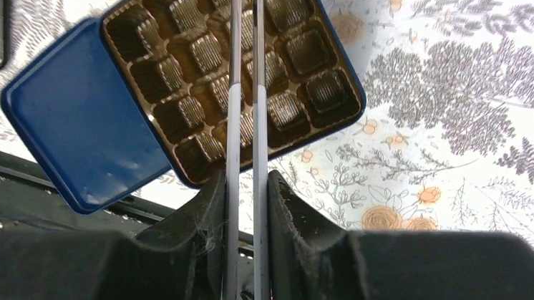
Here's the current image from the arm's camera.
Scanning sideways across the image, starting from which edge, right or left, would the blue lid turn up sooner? Left
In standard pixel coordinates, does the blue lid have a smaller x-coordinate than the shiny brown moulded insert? Yes
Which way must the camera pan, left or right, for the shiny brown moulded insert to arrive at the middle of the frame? Left
